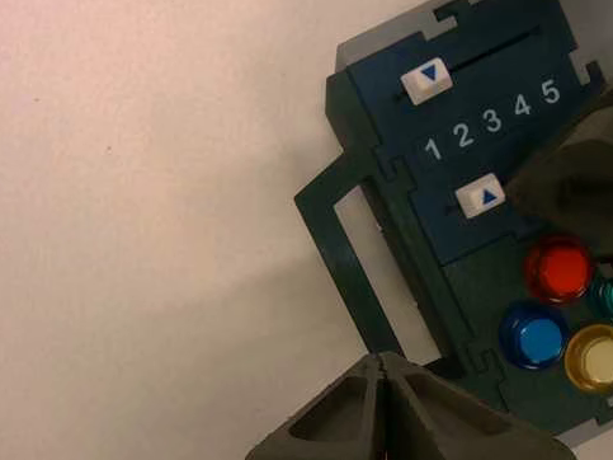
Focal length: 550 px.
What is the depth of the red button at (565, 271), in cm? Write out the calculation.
Real size ≈ 2.9 cm
Endpoints: (526, 258), (589, 279)
Size in pixels = √((589 − 526)² + (279 − 258)²) = 66 px
Depth = focal length × real size / size in pixels = 550 × 2.9 / 66 = 24.2 cm
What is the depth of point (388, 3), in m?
0.32
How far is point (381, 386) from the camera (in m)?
0.12
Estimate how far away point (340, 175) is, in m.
0.25
